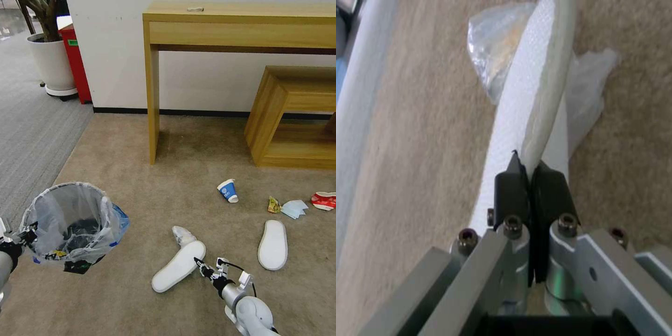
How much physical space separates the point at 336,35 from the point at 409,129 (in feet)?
11.517

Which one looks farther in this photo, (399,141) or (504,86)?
(399,141)

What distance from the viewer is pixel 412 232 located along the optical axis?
0.347m

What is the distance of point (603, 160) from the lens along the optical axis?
0.164m

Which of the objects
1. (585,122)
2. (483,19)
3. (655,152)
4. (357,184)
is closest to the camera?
(655,152)

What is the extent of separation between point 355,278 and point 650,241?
1.896 feet

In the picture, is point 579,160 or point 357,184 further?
point 357,184

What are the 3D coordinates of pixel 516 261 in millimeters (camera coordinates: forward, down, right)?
(88, 27, 5)

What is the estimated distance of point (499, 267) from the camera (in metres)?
0.076

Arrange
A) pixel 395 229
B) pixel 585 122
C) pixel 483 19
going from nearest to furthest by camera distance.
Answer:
pixel 585 122, pixel 483 19, pixel 395 229

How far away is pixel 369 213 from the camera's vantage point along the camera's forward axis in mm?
525

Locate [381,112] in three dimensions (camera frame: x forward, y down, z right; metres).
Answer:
(0.667, -0.124, -0.365)

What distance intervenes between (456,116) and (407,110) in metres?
0.222

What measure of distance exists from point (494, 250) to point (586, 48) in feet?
0.565

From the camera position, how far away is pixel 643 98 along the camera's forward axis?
0.505 feet

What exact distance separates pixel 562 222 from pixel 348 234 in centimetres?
71.3

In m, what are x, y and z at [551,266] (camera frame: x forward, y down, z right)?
(0.094, 0.031, 0.020)

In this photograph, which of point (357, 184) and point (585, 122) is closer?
point (585, 122)

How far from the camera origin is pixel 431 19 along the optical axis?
522mm

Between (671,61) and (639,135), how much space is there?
0.041m

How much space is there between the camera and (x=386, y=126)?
0.591 metres

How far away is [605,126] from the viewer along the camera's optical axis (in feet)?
0.553

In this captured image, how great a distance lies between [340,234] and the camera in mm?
697
